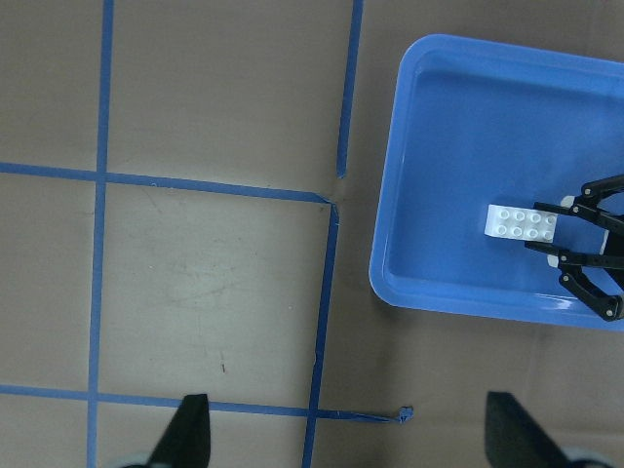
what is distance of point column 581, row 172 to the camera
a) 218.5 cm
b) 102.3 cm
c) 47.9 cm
c
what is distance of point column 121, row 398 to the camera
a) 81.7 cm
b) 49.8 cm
b
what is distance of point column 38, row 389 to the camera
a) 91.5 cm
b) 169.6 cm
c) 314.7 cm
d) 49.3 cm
d
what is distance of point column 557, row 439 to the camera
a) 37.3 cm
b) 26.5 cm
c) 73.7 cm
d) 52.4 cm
d
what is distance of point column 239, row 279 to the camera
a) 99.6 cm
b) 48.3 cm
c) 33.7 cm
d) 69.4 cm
b
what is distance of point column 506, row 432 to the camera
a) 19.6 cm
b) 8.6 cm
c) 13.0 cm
c
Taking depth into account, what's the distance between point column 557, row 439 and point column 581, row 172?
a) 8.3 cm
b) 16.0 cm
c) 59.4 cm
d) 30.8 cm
d
